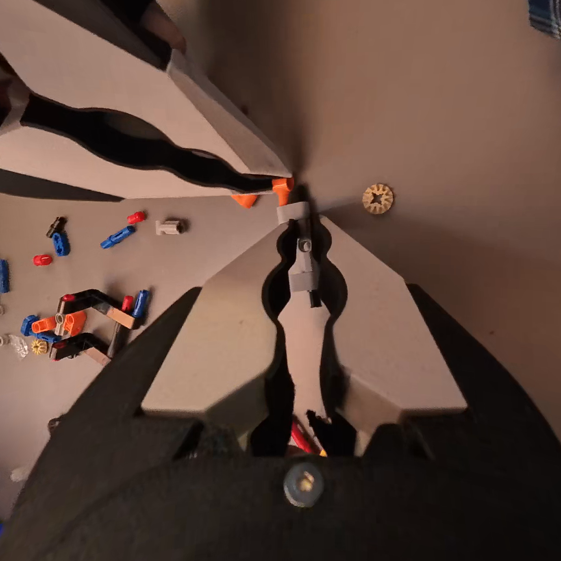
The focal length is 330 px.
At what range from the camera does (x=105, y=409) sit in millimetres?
68

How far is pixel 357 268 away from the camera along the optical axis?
0.100 metres

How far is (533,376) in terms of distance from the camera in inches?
4.83

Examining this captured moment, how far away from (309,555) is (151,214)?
18.1 centimetres

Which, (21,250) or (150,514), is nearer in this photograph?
(150,514)

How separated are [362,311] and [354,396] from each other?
0.024m

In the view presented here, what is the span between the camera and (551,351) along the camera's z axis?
0.119m

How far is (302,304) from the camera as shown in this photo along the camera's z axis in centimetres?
16.0

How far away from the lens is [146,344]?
0.081m

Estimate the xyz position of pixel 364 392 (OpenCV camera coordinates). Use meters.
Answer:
(0.017, 0.022, 0.067)

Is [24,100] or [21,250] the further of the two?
[21,250]

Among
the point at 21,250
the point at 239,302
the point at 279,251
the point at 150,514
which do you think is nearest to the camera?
the point at 150,514

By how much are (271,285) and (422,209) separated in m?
0.077

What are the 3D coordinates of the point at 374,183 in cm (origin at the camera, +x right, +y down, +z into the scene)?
(4.1, -4.2, 13.7)

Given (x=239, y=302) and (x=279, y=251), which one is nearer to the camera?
(x=239, y=302)

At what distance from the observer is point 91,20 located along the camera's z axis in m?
0.084

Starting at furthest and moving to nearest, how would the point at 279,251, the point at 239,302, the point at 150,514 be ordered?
the point at 279,251 > the point at 239,302 > the point at 150,514

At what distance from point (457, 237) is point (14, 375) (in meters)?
0.315

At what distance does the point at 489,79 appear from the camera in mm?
113

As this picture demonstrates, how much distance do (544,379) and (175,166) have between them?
6.50 inches

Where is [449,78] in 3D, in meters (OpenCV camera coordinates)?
(0.067, -0.080, 0.118)

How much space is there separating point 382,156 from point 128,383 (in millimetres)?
122

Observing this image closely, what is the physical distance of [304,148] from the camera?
14.7 centimetres
